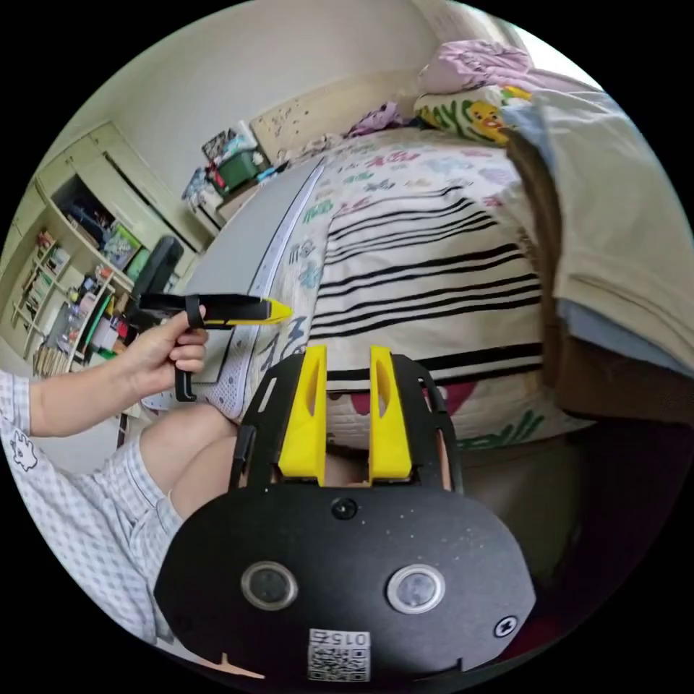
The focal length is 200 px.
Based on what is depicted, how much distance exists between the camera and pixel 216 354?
0.297 metres

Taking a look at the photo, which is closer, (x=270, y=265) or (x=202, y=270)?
(x=270, y=265)

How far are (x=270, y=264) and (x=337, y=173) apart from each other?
56.5 centimetres

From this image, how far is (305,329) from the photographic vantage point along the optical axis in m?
0.276

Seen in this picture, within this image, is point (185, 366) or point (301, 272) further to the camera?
point (301, 272)

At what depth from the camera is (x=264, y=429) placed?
0.071m

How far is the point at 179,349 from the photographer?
190 mm

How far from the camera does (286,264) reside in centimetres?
37.0

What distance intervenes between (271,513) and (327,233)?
0.447m

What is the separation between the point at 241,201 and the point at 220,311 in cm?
194.5

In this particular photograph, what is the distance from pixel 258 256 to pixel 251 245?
3.83 inches

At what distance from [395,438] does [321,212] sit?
542mm

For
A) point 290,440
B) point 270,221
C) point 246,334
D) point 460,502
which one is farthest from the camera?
point 270,221

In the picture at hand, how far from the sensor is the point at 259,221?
56.1 centimetres

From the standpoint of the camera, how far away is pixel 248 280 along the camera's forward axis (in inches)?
14.93

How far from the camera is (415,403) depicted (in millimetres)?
80

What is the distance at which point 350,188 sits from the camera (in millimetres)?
471

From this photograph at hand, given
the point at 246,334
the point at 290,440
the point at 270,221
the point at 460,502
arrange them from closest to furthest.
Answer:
the point at 460,502
the point at 290,440
the point at 246,334
the point at 270,221

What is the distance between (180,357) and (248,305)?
4.11 inches

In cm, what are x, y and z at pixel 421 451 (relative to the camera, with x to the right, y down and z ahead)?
(2.5, 3.5, 6.3)

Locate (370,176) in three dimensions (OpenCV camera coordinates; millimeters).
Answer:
(67, -520, 474)

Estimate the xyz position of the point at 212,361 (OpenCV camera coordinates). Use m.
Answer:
(-0.225, 0.018, 0.293)

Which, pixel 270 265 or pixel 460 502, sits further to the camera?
pixel 270 265
